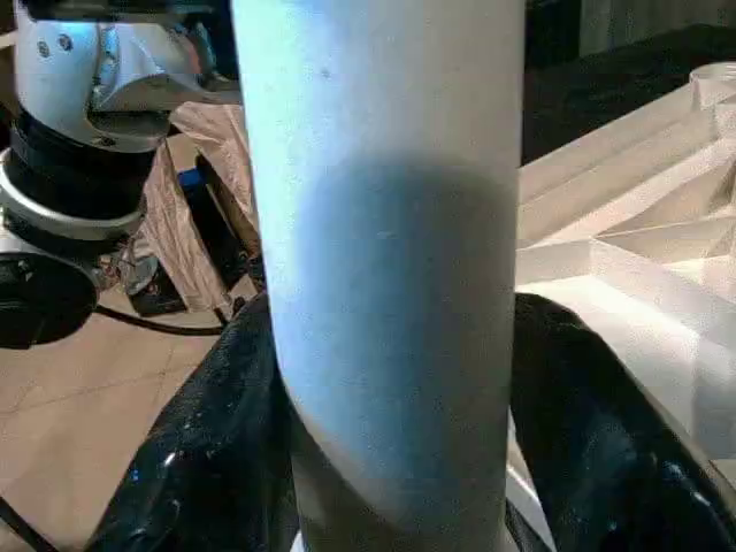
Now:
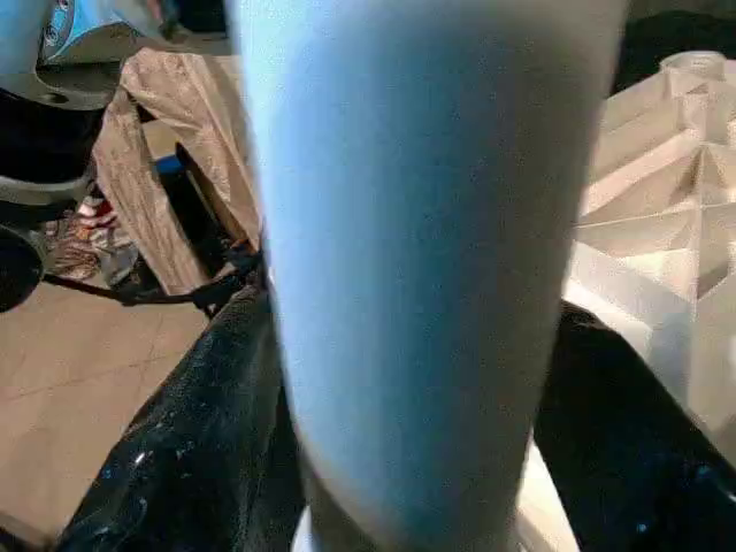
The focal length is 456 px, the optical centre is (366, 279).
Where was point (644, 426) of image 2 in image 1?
on the gripper
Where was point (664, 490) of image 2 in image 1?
on the gripper
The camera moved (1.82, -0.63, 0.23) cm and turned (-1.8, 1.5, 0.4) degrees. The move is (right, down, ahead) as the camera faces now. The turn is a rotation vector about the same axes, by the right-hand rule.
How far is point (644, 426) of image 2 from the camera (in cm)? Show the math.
Match in image 1: it moves with the camera, so can't triangulate
Depth by eye ~ 6.2 cm
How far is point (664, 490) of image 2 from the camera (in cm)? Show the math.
Match in image 1: it moves with the camera, so can't triangulate
Depth by eye ~ 5.7 cm
